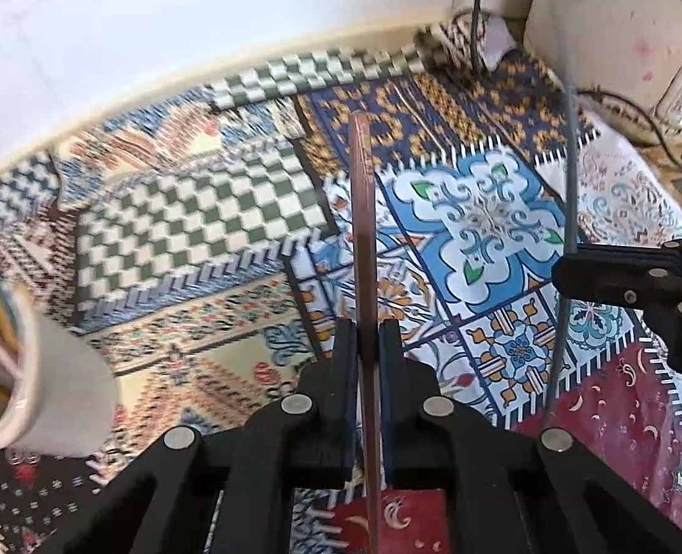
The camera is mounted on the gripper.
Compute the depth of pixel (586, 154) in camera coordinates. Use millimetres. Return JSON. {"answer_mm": 288}
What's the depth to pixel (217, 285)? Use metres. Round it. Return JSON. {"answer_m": 0.25}
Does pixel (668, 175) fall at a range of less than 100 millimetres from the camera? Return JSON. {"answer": false}
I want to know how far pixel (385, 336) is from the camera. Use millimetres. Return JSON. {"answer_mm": 118}
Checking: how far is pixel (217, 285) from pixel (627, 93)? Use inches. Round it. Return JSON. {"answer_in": 15}
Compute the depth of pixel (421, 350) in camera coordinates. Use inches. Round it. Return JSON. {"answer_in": 9}
